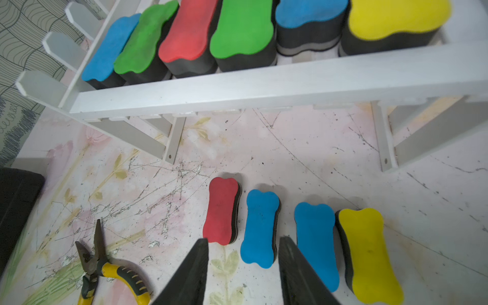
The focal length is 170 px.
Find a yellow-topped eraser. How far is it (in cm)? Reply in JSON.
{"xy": [371, 281], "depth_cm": 14.5}
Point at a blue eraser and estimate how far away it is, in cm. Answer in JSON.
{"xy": [99, 69], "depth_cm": 13.6}
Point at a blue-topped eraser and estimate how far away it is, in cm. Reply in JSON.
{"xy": [258, 247], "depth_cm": 18.0}
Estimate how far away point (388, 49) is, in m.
0.082
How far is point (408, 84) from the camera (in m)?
0.075
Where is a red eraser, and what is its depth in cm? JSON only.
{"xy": [224, 188], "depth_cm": 21.5}
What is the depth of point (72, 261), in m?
0.261
